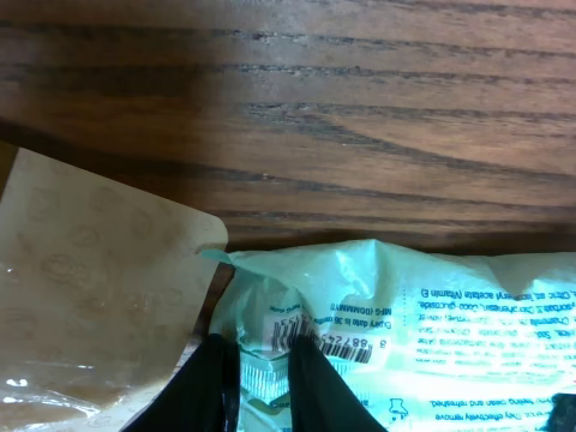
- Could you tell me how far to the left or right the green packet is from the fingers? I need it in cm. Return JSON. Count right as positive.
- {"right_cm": 4.8}
